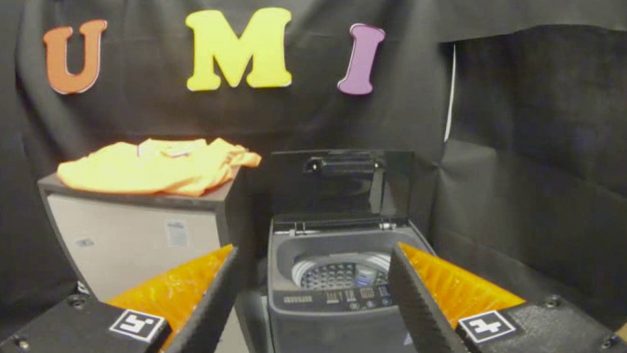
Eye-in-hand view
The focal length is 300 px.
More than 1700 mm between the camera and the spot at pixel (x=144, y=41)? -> No.
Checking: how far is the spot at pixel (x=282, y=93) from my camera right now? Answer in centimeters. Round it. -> 99 cm.
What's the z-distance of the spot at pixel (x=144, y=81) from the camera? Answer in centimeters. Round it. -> 86 cm.
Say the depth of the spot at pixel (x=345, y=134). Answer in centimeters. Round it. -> 111 cm.
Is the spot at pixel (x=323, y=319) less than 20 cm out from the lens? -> No.
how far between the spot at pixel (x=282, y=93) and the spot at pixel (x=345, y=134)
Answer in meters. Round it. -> 0.29 m.
